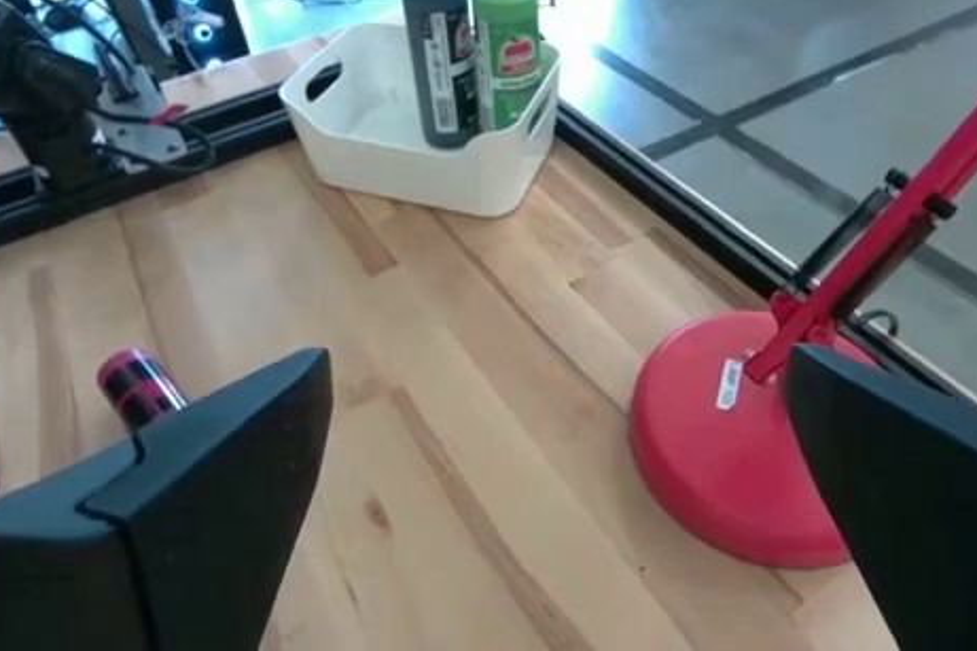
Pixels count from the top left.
For the hand to aim right at the green bottle at column 509, row 32, up or down according to its camera? Answer in a sentence.
=> In the camera picture, the jaws need to travel toward the green bottle at column 509, row 32 by going up.
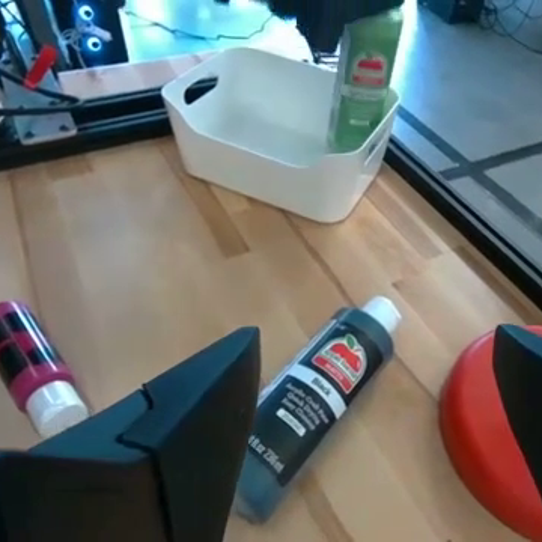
For the hand to aim right at the dark blue bottle, up or down according to its camera? Answer in a sentence.
=> In the camera picture, the jaws need to travel toward the dark blue bottle by going down.
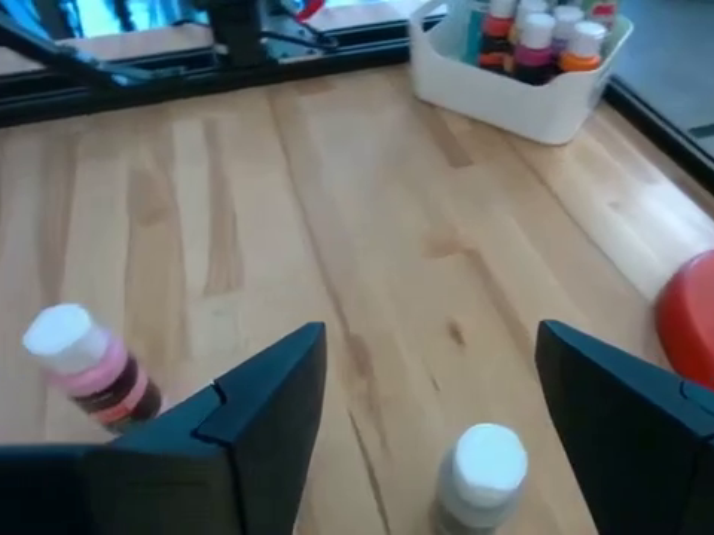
For the hand to aim right at the white tray at column 519, row 80, up or down according to its camera? Answer in a sentence.
=> In the camera picture, the jaws need to travel toward the white tray at column 519, row 80 by going up.
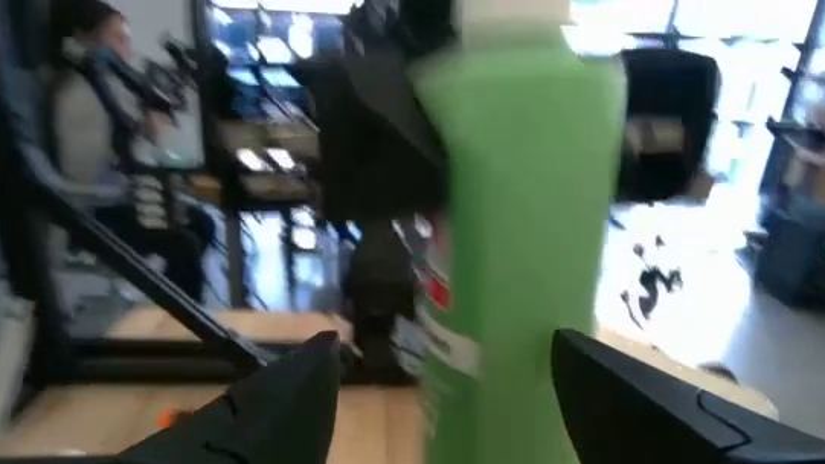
For the hand to aim right at the bottle at column 513, row 229, up or down according to its camera? Answer in a sentence.
=> In the camera picture, the jaws need to travel toward the bottle at column 513, row 229 by going up.
